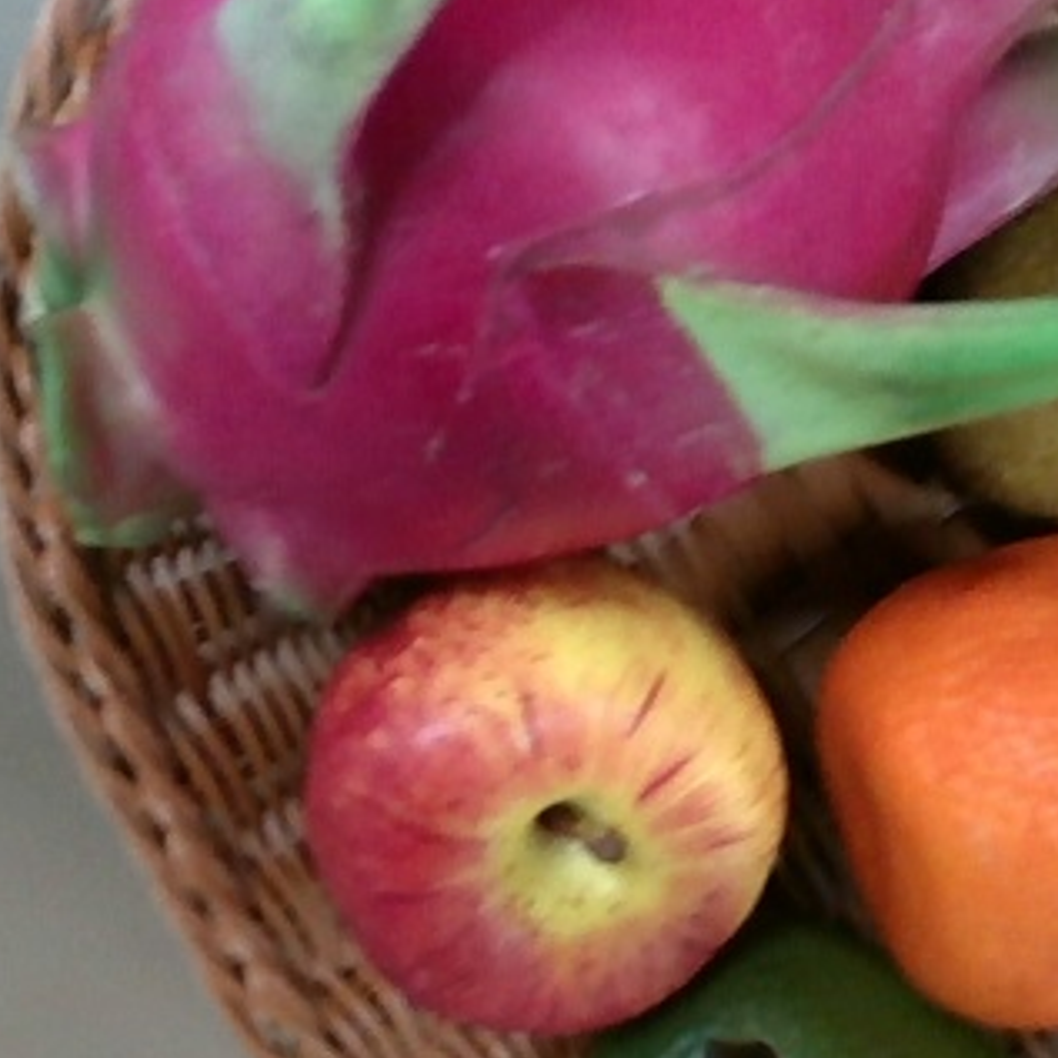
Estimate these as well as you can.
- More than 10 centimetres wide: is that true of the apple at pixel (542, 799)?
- no
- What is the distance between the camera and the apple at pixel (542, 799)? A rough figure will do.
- about 17 centimetres
